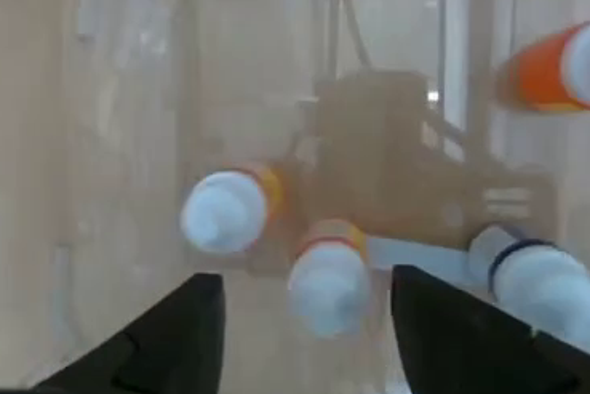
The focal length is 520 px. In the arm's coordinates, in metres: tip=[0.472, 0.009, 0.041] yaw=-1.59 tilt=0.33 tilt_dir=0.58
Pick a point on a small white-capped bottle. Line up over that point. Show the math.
Small white-capped bottle: pixel (542, 287)
Spot straight below the gripper: (322, 245)
Gap right in the image ≈ 0.047 m
Gap up in the image ≈ 0.001 m
Image right, in the arm's axes = (cos(yaw), sin(yaw)) = (cos(-1.59), sin(-1.59)) = (-0.019, -1.000)
Image up, in the arm's axes = (-sin(yaw), cos(yaw)) = (1.000, -0.019)
Move = gap right × image right + gap up × image up = 0.047 × (-0.019, -1.000) + 0.001 × (1.000, -0.019) = (0.000, -0.047) m
Target = tip + move = (0.472, 0.009) + (0.000, -0.047) = (0.472, -0.038) m
Distance to move = √(0.000² + (-0.047)²) = 0.047 m
Lined up already (within 0.02 m)? 0.047 ≥ 0.02, so no
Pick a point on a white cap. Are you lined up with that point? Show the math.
White cap: pixel (223, 217)
Spot straight below the gripper: (322, 245)
Gap right in the image ≈ -0.021 m
Gap up in the image ≈ 0.013 m
Image right, in the arm's axes = (cos(yaw), sin(yaw)) = (cos(-1.59), sin(-1.59)) = (-0.019, -1.000)
Image up, in the arm's axes = (-sin(yaw), cos(yaw)) = (1.000, -0.019)
Move = gap right × image right + gap up × image up = -0.021 × (-0.019, -1.000) + 0.013 × (1.000, -0.019) = (0.013, 0.021) m
Target = tip + move = (0.472, 0.009) + (0.013, 0.021) = (0.485, 0.030) m
Distance to move = √(0.013² + 0.021²) = 0.025 m
Lined up (within 0.02 m)? 0.025 ≥ 0.02, so no
